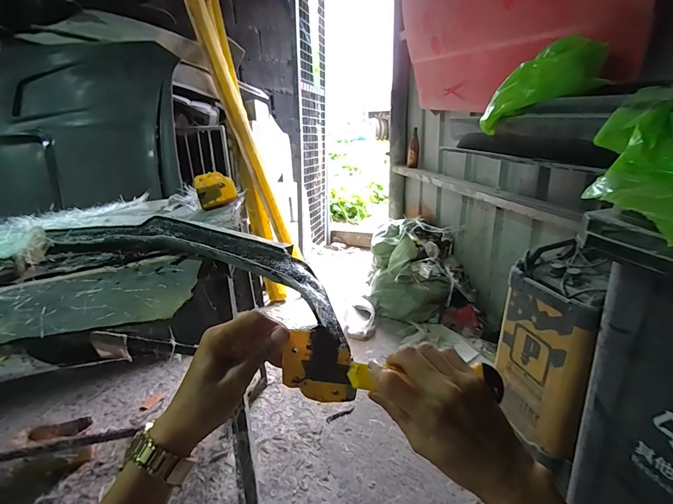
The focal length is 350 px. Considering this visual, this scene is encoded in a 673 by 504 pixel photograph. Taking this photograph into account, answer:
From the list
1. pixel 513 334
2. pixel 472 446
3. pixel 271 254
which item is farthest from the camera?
pixel 513 334

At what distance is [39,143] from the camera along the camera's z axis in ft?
4.86

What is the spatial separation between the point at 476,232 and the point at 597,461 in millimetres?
1178

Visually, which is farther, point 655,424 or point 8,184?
point 8,184

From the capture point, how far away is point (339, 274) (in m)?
2.37

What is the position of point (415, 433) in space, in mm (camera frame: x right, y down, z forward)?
(67, 153, 293)

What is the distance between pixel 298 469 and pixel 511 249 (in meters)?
1.21

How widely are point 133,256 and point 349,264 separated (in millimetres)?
1953

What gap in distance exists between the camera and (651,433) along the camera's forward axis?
1.925 ft

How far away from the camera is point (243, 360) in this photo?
0.30 m

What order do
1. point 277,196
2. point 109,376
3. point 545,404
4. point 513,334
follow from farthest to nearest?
point 277,196
point 109,376
point 513,334
point 545,404

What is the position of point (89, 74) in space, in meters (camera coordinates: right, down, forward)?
(-1.141, -0.821, 1.604)

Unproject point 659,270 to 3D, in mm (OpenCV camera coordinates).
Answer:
(461, 26, 495)

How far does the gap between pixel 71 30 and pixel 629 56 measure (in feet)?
7.33

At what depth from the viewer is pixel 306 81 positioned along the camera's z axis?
2317 millimetres

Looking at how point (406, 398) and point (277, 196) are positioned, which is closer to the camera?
point (406, 398)

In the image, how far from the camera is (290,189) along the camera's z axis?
2.44m

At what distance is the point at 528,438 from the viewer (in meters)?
1.04

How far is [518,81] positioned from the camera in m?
0.91

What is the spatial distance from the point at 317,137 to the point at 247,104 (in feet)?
2.14

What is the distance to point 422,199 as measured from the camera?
2.19 meters

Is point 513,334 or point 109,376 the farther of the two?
point 109,376

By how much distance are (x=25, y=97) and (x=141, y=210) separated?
1.02 meters
